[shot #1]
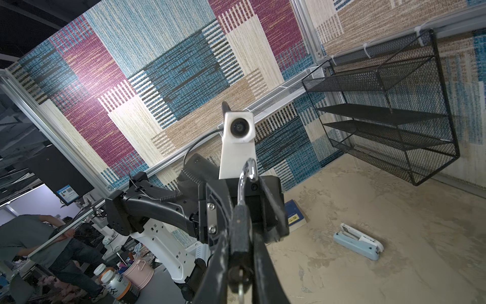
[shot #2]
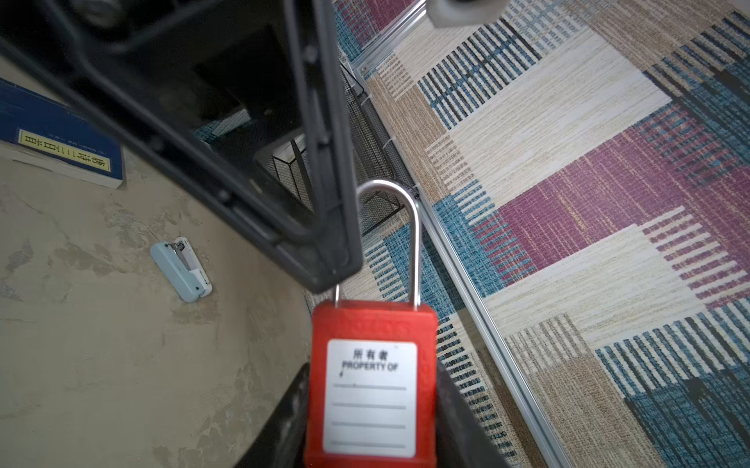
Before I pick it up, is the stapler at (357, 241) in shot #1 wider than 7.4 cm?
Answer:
Nope
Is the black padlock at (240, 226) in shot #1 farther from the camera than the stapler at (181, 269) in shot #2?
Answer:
Nope
